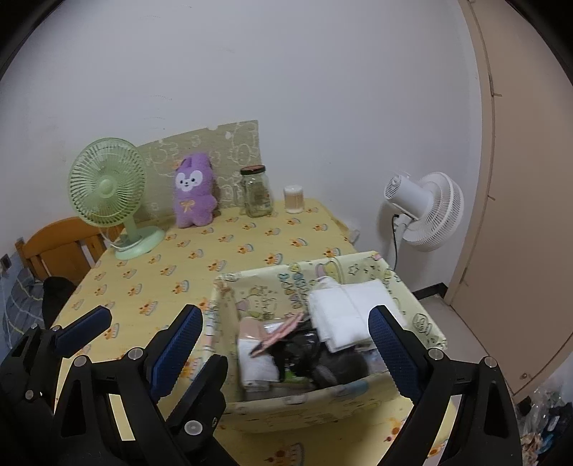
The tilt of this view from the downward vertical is 63 degrees.
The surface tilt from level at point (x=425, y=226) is 61 degrees.
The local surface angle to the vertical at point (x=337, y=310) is 85 degrees.
